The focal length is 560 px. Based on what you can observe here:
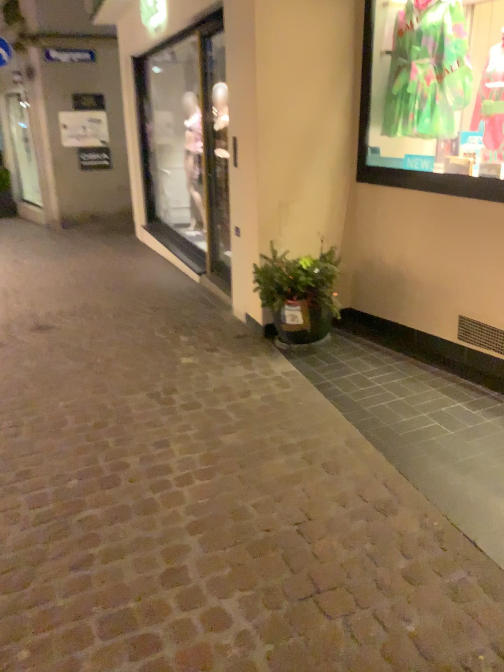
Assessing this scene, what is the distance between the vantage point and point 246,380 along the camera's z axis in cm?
324

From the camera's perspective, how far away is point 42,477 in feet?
7.82

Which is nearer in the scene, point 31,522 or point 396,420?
point 31,522

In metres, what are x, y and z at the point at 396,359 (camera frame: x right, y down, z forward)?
(0.87, 0.18, 3.34)

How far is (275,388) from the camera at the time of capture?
123 inches

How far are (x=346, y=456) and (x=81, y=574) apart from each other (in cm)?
115

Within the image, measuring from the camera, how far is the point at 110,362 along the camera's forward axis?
365 cm

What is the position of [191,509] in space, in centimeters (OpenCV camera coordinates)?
(-22, 68, 212)

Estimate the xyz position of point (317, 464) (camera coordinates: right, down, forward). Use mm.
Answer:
(281, 573, 2355)

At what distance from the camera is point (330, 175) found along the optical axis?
12.3 ft

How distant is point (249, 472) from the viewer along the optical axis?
2334 mm

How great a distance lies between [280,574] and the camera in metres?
1.76

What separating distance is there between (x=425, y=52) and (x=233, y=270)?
181 cm

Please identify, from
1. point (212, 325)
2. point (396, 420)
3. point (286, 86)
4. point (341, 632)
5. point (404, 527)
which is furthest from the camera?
point (212, 325)

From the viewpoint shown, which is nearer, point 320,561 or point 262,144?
point 320,561

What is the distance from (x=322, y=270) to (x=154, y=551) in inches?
81.2

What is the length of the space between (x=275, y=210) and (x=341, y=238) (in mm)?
543

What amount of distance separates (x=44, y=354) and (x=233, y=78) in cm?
223

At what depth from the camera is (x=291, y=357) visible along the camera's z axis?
11.6 feet

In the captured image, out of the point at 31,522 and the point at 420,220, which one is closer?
the point at 31,522

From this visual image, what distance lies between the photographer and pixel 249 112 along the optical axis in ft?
11.4

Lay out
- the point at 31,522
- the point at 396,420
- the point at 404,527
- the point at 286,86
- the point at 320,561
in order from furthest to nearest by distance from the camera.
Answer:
the point at 286,86, the point at 396,420, the point at 31,522, the point at 404,527, the point at 320,561

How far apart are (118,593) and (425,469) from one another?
125 centimetres
